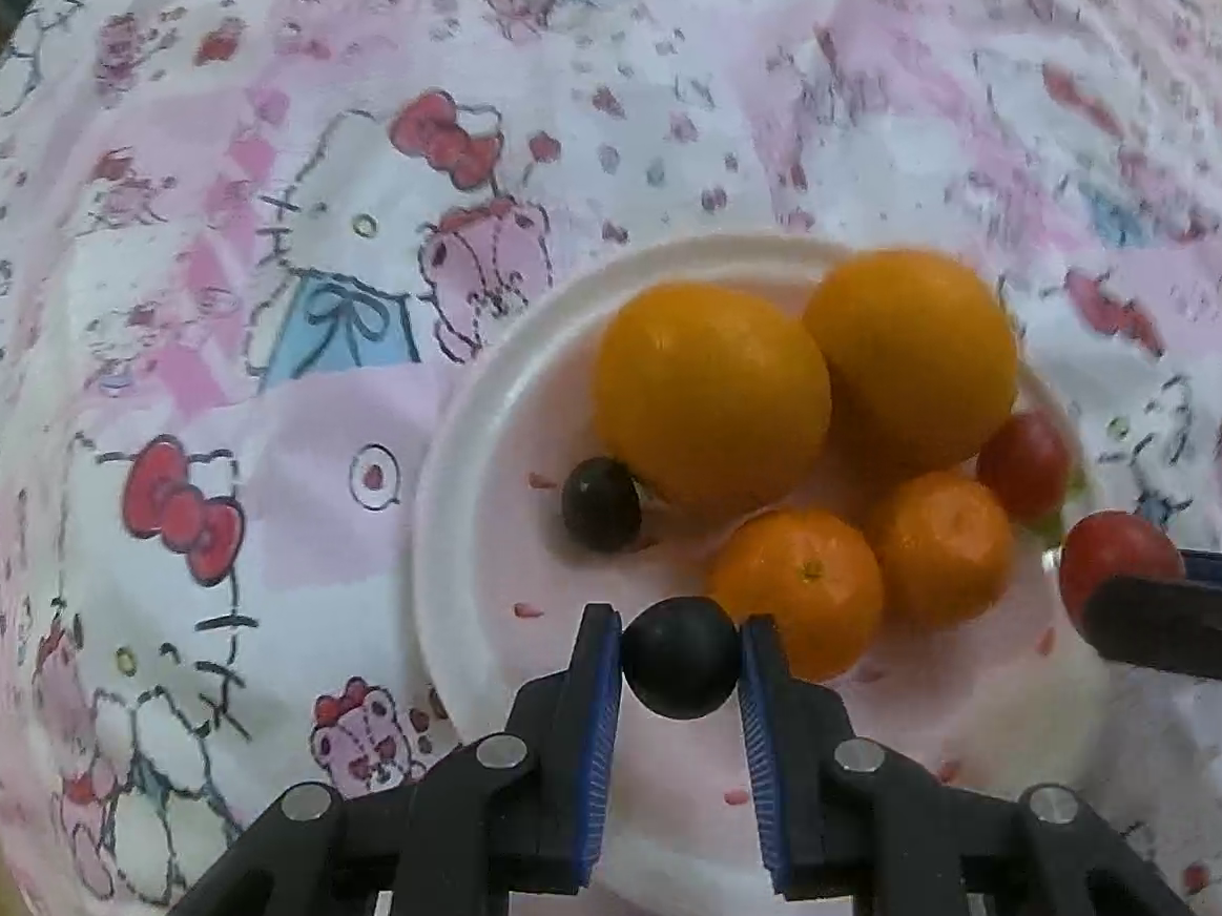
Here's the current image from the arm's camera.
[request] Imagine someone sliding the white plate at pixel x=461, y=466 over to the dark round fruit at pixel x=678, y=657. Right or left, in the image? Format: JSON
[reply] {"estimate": "right"}
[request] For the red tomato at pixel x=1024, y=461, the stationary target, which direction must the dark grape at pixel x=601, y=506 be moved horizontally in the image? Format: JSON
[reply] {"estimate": "right"}
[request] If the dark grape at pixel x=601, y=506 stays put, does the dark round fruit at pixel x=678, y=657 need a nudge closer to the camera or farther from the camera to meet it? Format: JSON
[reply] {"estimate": "farther"}
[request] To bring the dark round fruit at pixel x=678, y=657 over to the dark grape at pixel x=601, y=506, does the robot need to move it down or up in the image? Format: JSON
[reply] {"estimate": "up"}
